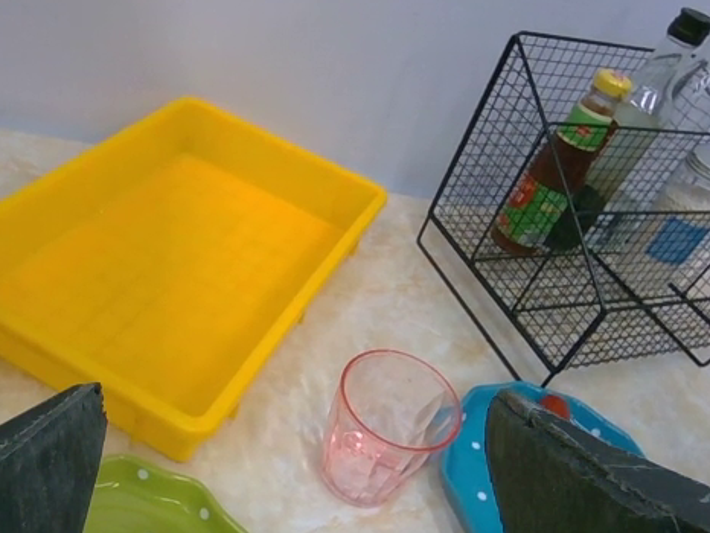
- To move the blue plate seen at x=468, y=483 farther from the middle of the picture, which way would it have to go, left or right?
- right
- Which half, bottom or top, does the green plate seen at x=154, y=506 occupy after the frame is given a three-quarter turn anticlockwise?
- top
